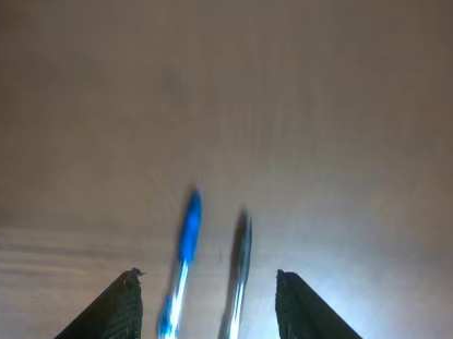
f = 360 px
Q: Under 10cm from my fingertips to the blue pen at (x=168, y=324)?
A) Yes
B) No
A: B)
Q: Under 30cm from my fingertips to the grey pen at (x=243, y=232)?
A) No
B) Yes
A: B)
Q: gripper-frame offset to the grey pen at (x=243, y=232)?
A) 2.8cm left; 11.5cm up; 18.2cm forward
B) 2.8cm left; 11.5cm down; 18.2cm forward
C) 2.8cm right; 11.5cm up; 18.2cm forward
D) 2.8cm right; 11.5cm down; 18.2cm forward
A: D)
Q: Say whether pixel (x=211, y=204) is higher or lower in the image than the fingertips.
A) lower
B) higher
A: B)
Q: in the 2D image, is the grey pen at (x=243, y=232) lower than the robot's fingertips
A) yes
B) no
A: B)
